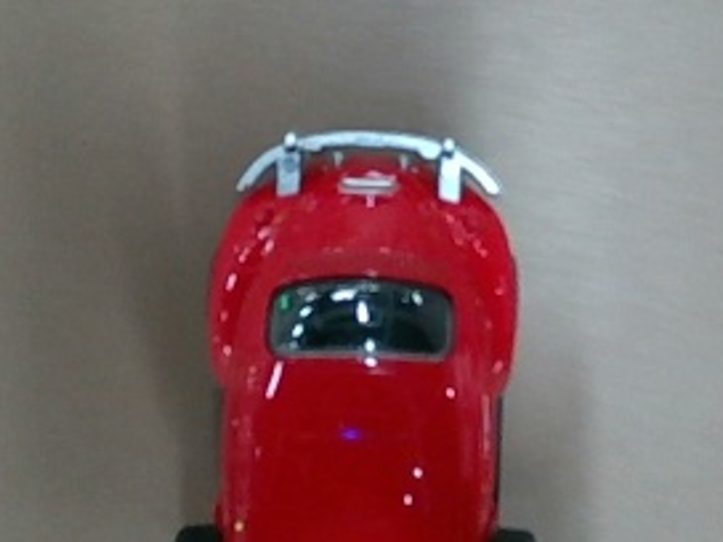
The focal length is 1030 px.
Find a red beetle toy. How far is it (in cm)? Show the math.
Position in the image: (365, 274)
Endpoints: (222, 490), (496, 493)
Span in the image = sqrt((496 - 222)**2 + (493 - 490)**2) = 274 px
Real span ~ 3.7 cm
Distance = focal length * real span / span in the image = 1030 * 3.7 / 274 = 13.9 cm
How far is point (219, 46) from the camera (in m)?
0.171
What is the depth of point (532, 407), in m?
0.181
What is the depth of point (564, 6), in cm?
17.5
